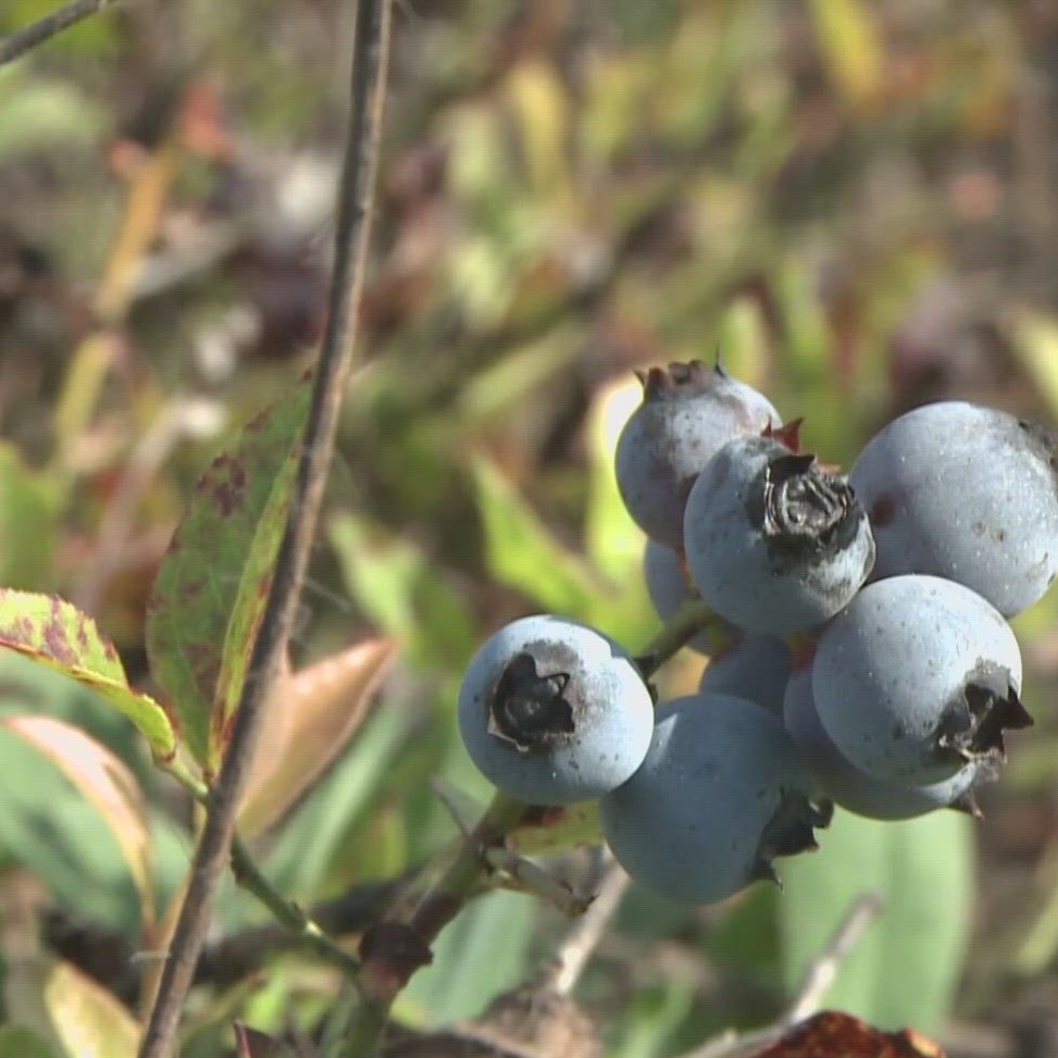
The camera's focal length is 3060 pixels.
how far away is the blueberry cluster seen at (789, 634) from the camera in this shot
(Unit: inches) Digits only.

5.3

